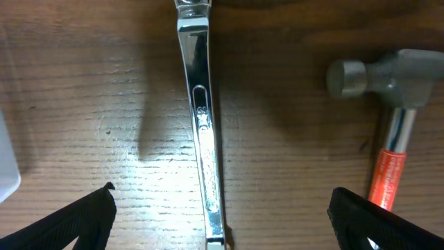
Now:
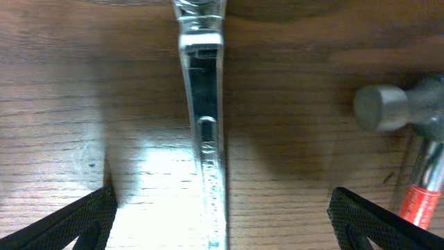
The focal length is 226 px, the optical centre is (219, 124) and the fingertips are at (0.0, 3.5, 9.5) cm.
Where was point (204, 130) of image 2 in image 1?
[198, 98]
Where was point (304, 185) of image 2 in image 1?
[289, 152]
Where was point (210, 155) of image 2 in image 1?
[204, 121]
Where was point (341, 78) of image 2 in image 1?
[315, 54]
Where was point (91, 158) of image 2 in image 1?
[108, 127]
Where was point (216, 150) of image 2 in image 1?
[209, 116]
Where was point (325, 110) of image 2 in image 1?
[303, 83]
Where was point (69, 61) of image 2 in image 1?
[92, 44]
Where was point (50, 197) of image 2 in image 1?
[74, 161]
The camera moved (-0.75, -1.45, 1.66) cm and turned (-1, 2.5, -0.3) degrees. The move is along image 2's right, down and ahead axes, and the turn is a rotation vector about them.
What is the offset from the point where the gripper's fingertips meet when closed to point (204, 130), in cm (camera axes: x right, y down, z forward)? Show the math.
In image 1: (198, 98)
Lens distortion: small
Corrected for the turn = (198, 98) rotated by (1, -2.5, 0.3) degrees = (188, 94)
Parallax in y = 94 − 130 = -36 px
Pixels from centre = 94 − 124 = -30 px
Depth = (focal length × move down − pixels from centre × move ahead) / parallax = (226 × (-1.45) − (-30) × 1.66) / (-36) = (-327.7 − (-49.8)) / (-36) = -277.9 / (-36) = 7.7 cm
Right of the camera = (x − centre x) × depth / focal length = (204 − 219) × 7.7 / 226 = -0.5 cm
Down from the camera = (y − centre y) × depth / focal length = (130 − 124) × 7.7 / 226 = 0.2 cm
From the fingertips = (right, down, depth) − fingertips = (-0.5, 0.2, 7.7) − (0.0, 3.5, 9.5) = (-0.5, -3.3, -1.8) cm
Between the fingers? no
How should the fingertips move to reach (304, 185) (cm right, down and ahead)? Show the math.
In image 1: (289, 152)
Lens distortion: small
Corrected for the turn = (289, 152) rotated by (1, -2.5, 0.3) degrees = (278, 148)
Parallax in y = 148 − 185 = -37 px
Pixels from centre = 148 − 124 = 24 px
Depth = (focal length × move down − pixels from centre × move ahead) / parallax = (226 × (-1.45) − 24 × 1.66) / (-37) = (-327.7 − 39.84) / (-37) = -367.54 / (-37) = 9.9 cm
Right of the camera = (x − centre x) × depth / focal length = (304 − 219) × 9.9 / 226 = 3.7 cm
Down from the camera = (y − centre y) × depth / focal length = (185 − 124) × 9.9 / 226 = 2.7 cm
From the fingertips = (right, down, depth) − fingertips = (3.7, 2.7, 9.9) − (0.0, 3.5, 9.5) = (3.7, -0.8, 0.4) cm
Between the fingers? maybe
